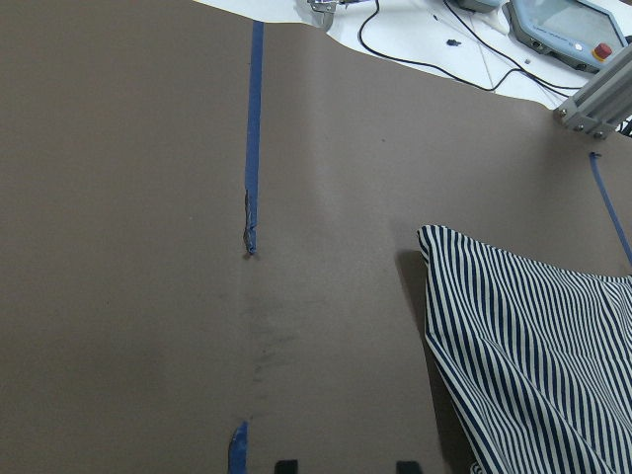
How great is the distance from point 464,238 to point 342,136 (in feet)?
0.446

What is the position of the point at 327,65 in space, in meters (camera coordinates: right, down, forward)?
(0.010, -0.167, 0.441)

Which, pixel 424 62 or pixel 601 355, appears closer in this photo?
pixel 601 355

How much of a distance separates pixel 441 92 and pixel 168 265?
1.143 feet

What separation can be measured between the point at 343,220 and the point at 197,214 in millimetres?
111

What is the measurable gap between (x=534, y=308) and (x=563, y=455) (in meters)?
0.114

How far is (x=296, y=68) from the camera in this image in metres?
0.423

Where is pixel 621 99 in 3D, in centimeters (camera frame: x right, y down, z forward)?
(33.3, -15.3, 49.8)

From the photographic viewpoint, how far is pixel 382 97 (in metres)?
0.449

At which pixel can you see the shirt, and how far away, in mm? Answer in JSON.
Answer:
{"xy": [533, 347], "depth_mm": 362}

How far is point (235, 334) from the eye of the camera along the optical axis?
0.284m

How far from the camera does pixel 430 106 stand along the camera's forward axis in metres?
0.470

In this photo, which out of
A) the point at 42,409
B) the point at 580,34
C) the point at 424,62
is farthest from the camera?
the point at 580,34

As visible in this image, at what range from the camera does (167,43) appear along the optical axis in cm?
38.1

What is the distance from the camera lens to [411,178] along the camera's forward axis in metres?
0.410

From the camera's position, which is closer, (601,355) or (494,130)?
(601,355)

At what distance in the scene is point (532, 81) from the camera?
2.583 feet

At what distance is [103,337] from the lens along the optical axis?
0.840 feet
